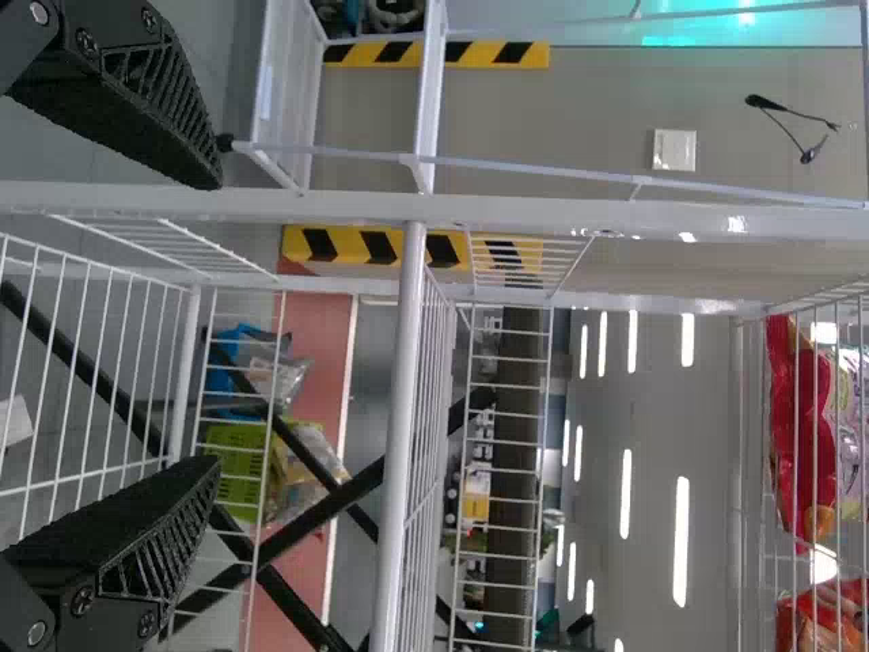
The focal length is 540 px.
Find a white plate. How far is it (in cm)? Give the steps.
Pixel: (675, 150)
Endpoints: (653, 149), (695, 151)
Span in pixels = sqrt((695 - 653)^2 + (151 - 149)^2) = 42 px
Real span: about 11.8 cm
Depth = focal length * real span / span in pixels = 540 * 11.8 / 42 = 151.7 cm
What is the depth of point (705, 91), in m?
1.563
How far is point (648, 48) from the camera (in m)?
1.615
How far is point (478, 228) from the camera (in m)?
0.290
